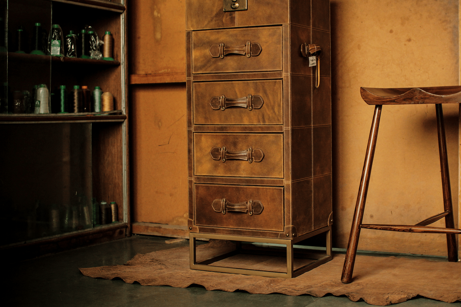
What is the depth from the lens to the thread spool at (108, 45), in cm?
347.9
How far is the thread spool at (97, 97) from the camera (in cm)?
343.4
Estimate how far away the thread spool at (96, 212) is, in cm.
340.0
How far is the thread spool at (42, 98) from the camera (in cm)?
302.1
